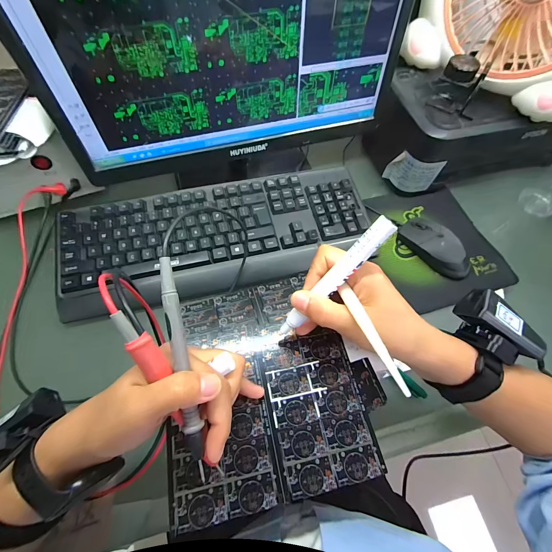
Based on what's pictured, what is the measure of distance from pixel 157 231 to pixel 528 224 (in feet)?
2.118

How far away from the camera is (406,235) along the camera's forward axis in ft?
1.441

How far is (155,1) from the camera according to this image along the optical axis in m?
0.277

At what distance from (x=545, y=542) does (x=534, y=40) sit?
1.708 feet

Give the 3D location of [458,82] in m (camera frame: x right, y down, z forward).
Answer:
(0.242, -0.256, 0.382)

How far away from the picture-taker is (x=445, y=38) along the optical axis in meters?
0.405

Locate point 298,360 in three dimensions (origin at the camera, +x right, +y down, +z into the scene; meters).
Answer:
(0.021, 0.079, 0.270)

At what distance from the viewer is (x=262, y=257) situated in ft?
1.327

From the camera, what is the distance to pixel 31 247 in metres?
0.389

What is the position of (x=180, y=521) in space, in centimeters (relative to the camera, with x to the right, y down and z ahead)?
(-6.9, 17.7, 20.7)

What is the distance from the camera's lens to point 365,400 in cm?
25.5

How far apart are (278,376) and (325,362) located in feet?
0.152

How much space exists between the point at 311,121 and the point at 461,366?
37.3 centimetres

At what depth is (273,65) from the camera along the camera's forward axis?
352 mm

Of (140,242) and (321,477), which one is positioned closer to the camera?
(321,477)

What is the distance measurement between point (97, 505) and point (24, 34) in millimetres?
462

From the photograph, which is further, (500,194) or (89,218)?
(500,194)

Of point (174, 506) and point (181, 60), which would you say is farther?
point (181, 60)

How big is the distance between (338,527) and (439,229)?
1.281 feet

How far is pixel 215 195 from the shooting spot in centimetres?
42.4

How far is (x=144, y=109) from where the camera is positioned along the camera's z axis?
1.131ft

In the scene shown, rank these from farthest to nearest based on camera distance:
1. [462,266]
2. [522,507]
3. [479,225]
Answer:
[479,225] → [462,266] → [522,507]

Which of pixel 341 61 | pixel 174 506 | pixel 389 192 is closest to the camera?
pixel 174 506
